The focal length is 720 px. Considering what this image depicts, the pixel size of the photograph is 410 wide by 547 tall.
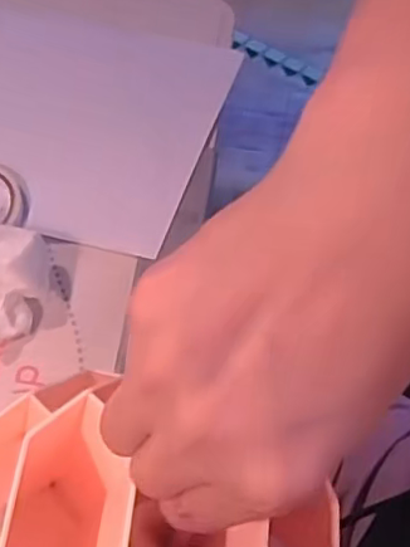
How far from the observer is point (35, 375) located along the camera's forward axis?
1.326 feet

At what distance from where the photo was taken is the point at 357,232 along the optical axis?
0.566ft

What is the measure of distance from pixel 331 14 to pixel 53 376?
2.851 ft

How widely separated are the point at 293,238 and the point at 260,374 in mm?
34

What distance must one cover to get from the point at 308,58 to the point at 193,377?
3.193 ft

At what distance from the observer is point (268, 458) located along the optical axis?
0.168 m

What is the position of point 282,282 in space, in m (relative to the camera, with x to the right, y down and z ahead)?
(0.018, 0.003, 0.174)

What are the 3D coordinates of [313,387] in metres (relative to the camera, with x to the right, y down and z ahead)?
(0.025, 0.027, 0.170)

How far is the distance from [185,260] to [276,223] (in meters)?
0.024

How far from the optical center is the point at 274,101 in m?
1.038

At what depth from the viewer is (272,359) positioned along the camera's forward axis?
0.558 ft

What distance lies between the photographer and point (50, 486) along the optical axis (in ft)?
1.095

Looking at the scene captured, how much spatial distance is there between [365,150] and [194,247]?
4.6 cm

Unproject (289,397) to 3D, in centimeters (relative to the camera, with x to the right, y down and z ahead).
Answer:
(2.0, 3.0, 17.0)

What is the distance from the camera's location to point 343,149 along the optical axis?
0.182m

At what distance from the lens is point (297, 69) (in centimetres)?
107.3

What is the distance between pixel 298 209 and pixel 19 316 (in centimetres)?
26.8

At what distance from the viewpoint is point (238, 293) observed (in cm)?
17.4
